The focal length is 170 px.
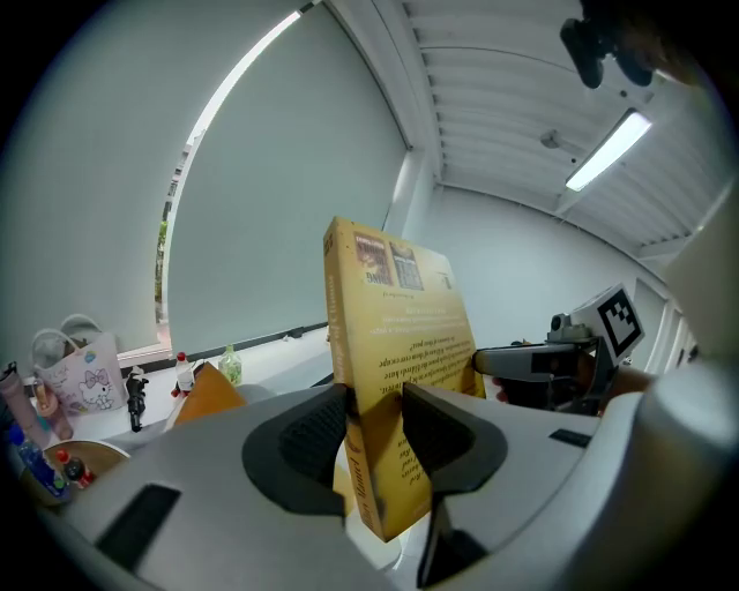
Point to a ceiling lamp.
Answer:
[610,150]

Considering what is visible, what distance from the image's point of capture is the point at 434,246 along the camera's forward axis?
254.6 centimetres

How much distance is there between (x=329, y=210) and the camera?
1056mm

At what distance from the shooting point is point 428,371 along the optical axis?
11.4cm

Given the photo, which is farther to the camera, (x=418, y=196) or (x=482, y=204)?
(x=482, y=204)

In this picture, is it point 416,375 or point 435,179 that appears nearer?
point 416,375

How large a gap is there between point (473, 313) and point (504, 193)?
75.11 inches

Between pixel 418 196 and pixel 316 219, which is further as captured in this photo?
pixel 418 196

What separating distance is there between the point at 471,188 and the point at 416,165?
1116 mm

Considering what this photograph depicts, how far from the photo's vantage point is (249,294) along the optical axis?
2.529ft

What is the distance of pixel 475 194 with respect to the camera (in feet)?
7.310

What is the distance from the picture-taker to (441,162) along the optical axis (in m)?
2.011

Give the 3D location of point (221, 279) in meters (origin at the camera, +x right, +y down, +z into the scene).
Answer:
(-0.647, -0.081, 0.615)

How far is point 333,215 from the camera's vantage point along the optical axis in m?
1.103

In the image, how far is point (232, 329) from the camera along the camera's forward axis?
0.728m

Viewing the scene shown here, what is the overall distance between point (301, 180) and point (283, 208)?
189 millimetres

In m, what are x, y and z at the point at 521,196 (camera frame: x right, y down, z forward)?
(2.254, -1.532, 1.909)

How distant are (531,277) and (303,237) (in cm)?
295.1
